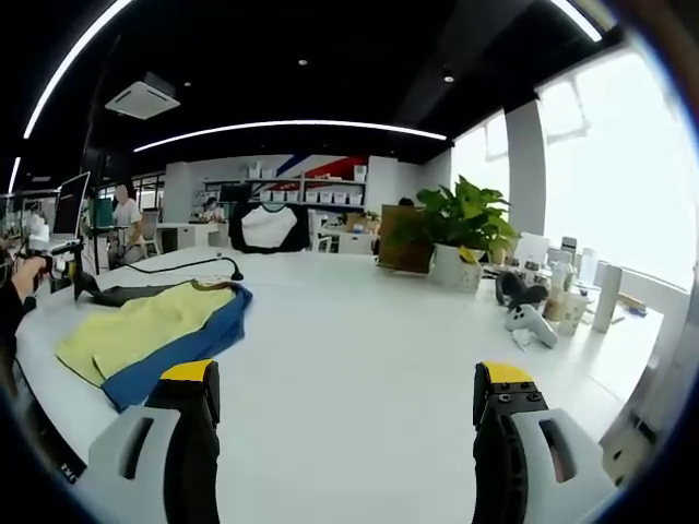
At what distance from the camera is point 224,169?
5115 millimetres

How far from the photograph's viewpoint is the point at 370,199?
16.798 feet

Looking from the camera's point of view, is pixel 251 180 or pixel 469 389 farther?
pixel 251 180

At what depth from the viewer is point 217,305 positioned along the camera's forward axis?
393 mm

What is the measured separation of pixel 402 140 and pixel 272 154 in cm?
314.2

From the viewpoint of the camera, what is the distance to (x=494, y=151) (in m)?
2.471

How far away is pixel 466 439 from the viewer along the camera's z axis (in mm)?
145

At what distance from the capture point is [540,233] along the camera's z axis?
5.569 feet

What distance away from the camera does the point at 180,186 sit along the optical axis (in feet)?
16.553

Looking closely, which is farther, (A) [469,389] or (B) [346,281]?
(B) [346,281]

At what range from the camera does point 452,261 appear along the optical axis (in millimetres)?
668

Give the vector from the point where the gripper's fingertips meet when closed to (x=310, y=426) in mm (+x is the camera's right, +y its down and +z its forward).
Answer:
(-45, 97, 43)

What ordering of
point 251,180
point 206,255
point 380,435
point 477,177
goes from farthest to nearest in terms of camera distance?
point 251,180 → point 477,177 → point 206,255 → point 380,435

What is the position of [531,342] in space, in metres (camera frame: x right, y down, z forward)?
(0.345, 0.152, 0.308)

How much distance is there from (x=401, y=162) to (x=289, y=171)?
272.2 centimetres

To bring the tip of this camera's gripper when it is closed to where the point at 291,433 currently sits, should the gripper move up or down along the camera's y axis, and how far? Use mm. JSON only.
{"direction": "down", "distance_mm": 98}

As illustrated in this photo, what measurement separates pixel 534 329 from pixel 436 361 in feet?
0.768

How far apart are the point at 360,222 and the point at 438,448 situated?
3113 mm

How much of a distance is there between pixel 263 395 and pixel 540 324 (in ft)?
1.526

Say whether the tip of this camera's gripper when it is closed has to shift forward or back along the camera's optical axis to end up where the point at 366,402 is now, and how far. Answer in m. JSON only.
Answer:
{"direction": "forward", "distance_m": 0.082}

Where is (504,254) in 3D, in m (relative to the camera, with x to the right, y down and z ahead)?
(0.532, -0.021, 0.649)

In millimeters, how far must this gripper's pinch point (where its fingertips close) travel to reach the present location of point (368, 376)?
154

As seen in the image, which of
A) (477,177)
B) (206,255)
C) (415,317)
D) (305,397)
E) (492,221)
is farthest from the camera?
(477,177)

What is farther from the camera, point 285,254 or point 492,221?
point 285,254

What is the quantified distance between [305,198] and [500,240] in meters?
4.856

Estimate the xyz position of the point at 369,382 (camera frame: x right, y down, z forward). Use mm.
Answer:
(27, 143, 243)

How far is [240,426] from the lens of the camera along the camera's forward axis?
15.3 centimetres
